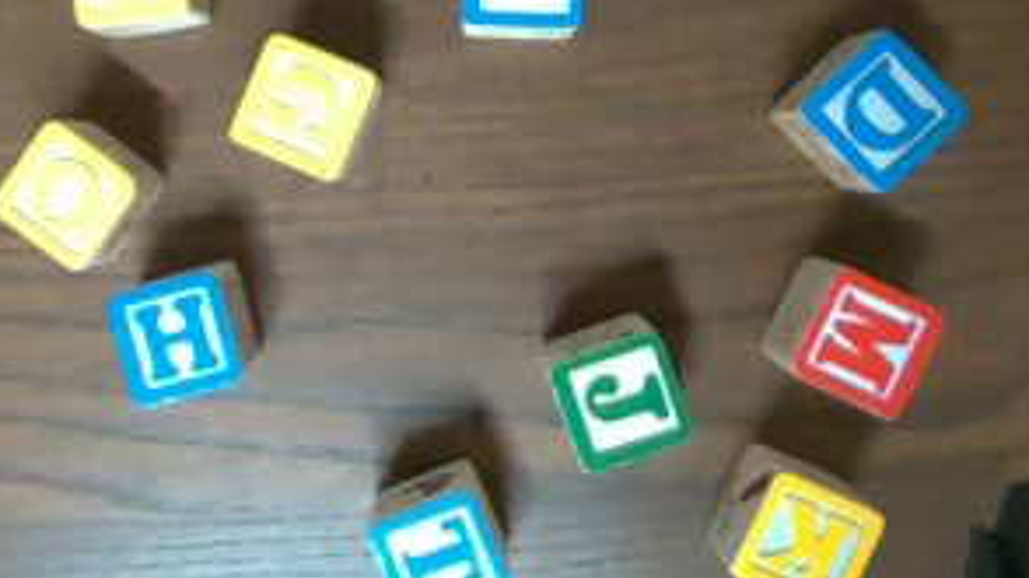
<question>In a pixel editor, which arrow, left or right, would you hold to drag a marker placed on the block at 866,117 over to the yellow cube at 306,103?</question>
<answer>Left</answer>
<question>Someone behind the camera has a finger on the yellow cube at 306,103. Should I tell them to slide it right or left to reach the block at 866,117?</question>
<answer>Right</answer>
